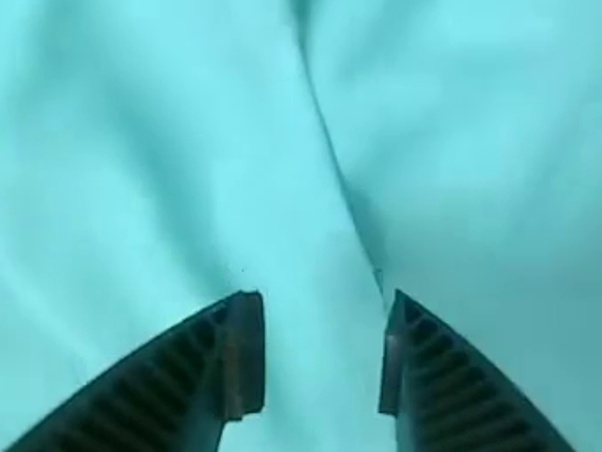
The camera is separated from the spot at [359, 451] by 19 centimeters.
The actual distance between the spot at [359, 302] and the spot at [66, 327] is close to 6 centimeters.
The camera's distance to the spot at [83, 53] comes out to 15 centimeters.
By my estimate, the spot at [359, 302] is 17 centimeters from the camera.
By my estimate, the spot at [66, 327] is 18 centimeters from the camera.
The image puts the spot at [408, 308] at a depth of 13 centimeters.
